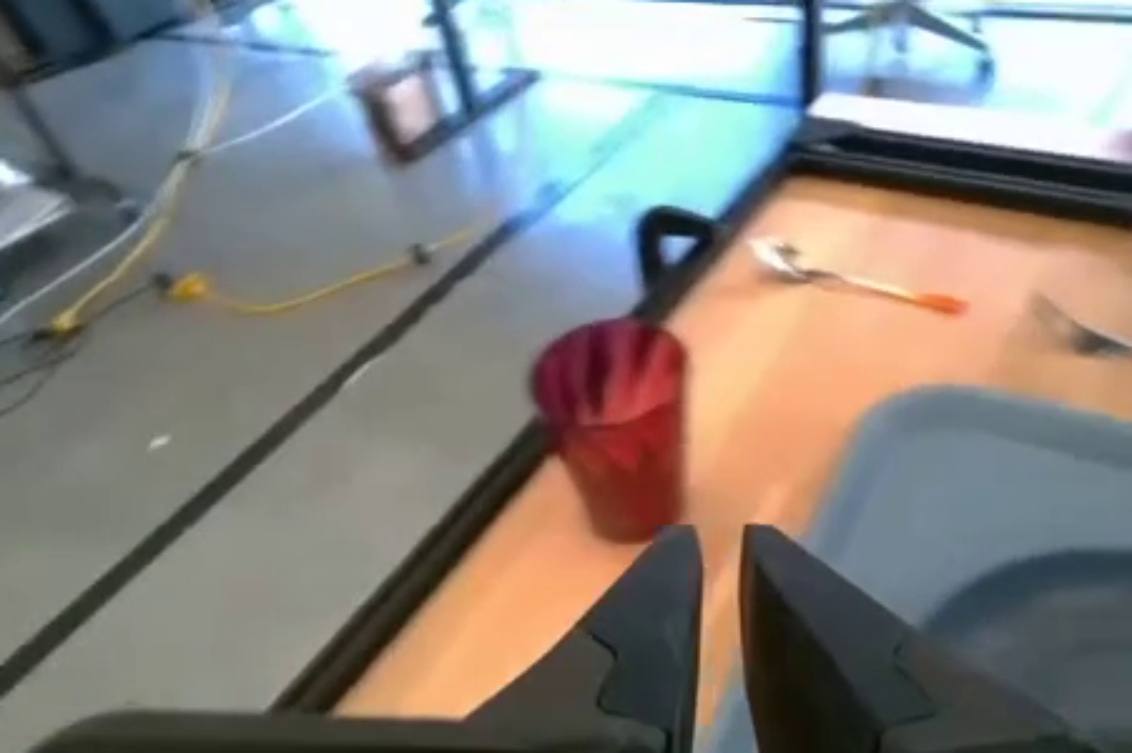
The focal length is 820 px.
the dark red cup longest dimension: 0.13 m
the dark red cup width (real): 0.07 m
est. distance the spoon @ (x=774, y=252) to the dark red cup @ (x=613, y=367): 0.27 m
less depth (the spoon @ (x=774, y=252) vs the dark red cup): the dark red cup
